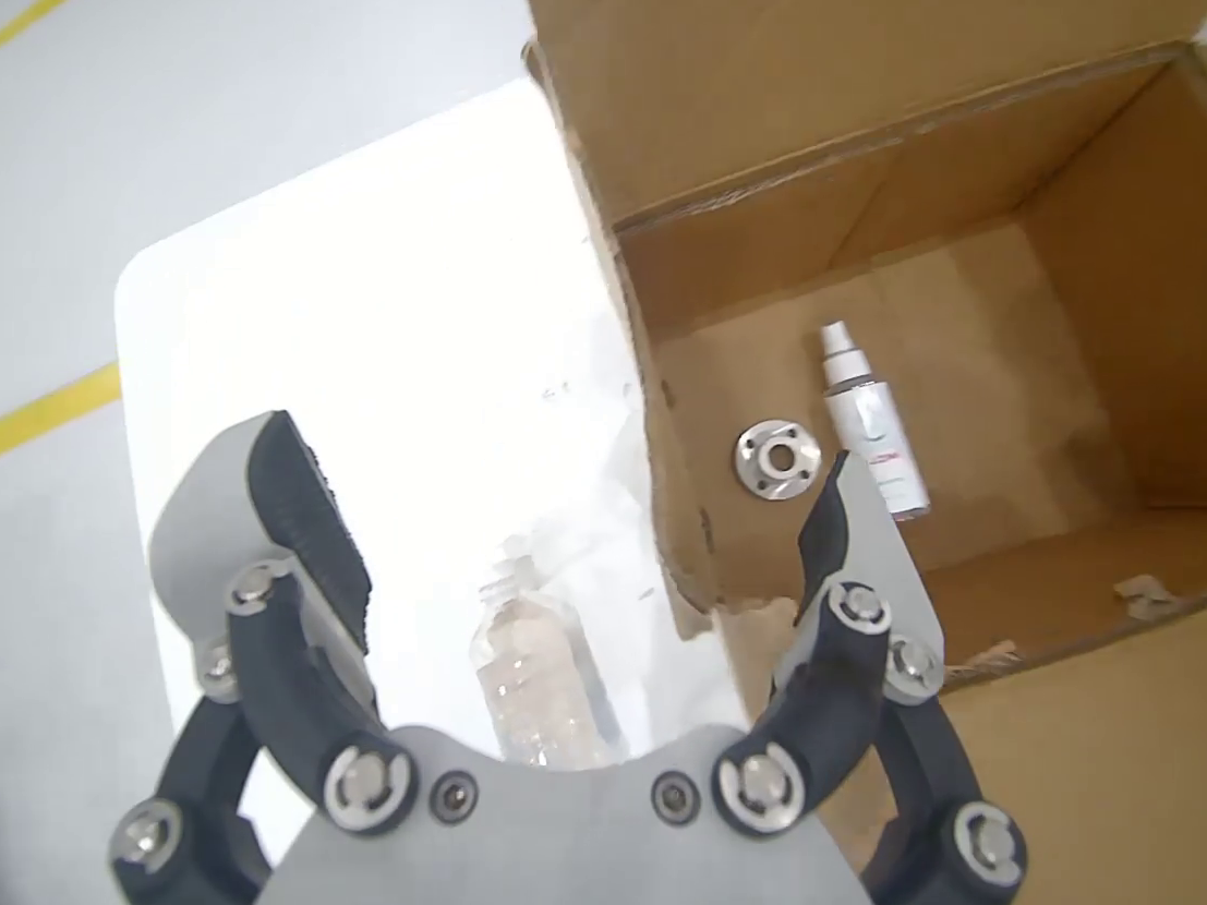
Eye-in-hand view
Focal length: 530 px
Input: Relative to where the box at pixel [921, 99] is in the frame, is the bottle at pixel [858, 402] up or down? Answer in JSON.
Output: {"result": "down"}
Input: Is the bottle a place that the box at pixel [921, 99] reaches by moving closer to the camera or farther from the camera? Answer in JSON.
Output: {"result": "farther"}
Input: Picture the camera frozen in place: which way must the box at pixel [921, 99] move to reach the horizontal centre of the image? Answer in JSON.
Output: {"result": "left"}
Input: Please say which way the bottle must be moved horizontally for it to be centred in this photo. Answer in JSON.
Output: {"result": "left"}
